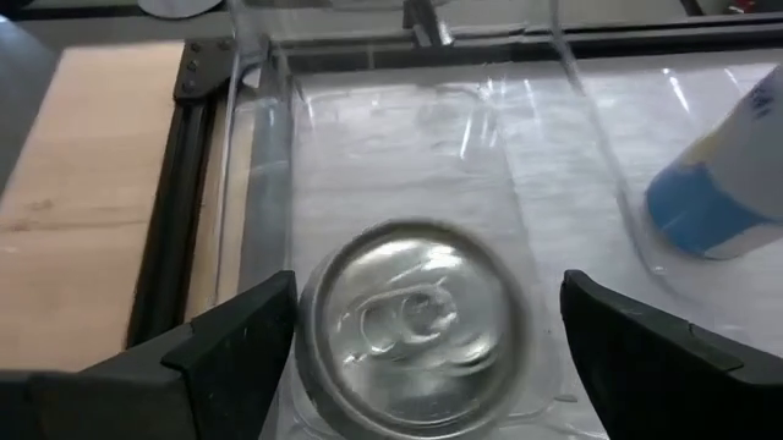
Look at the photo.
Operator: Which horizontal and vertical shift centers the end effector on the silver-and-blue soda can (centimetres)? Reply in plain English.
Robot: Lining the jaws up with the silver-and-blue soda can requires a translation of 15.8 cm right and 0.1 cm up.
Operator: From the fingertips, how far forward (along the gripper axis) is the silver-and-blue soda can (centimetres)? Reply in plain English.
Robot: In the gripper's forward direction, the gap from the tips to the silver-and-blue soda can measures 10.3 cm.
